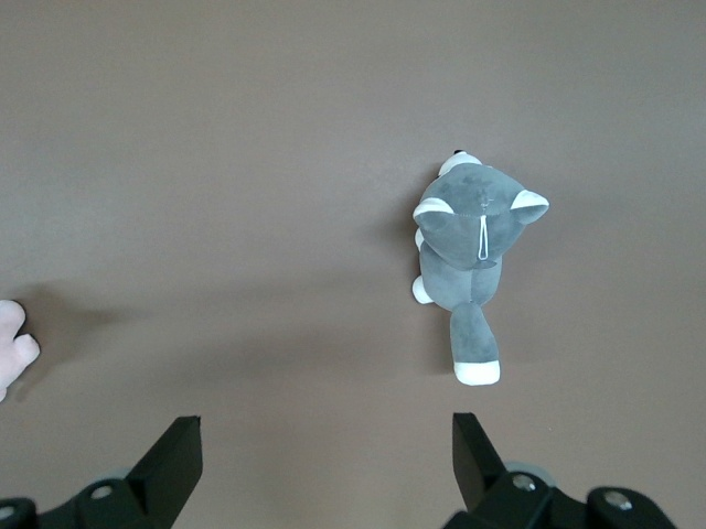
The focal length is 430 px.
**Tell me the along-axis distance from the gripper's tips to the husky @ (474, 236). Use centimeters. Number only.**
28.6

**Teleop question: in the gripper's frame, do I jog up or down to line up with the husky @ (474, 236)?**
up

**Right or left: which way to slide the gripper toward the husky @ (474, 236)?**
right

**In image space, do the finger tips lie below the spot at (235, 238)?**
yes

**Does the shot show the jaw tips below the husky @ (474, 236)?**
yes

